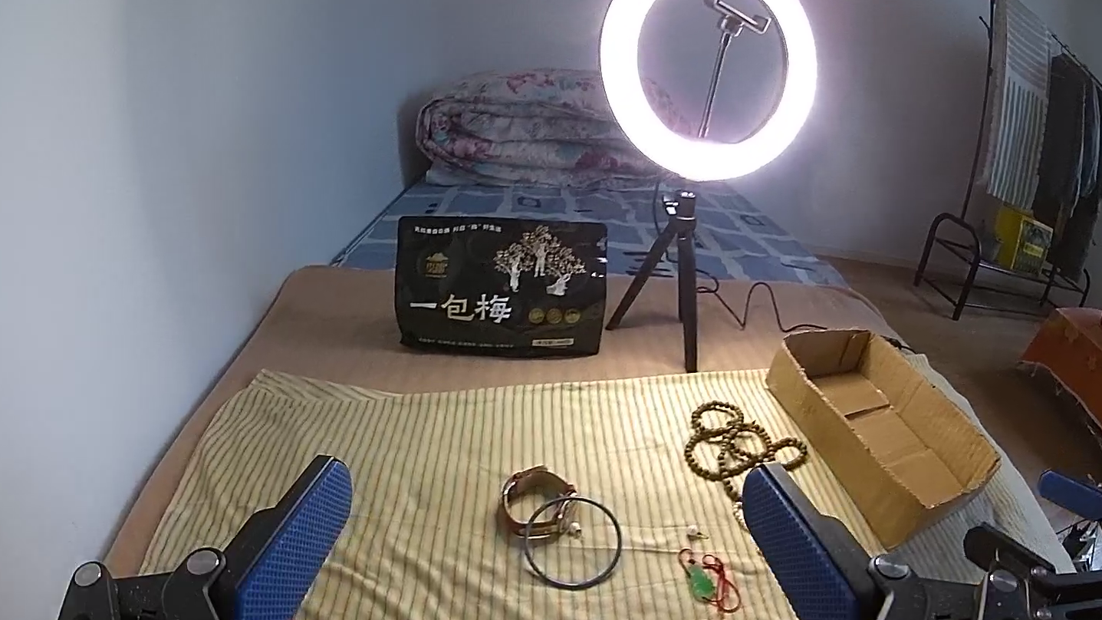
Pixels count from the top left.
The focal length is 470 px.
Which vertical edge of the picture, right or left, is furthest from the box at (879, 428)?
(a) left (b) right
a
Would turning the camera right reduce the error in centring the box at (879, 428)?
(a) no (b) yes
b
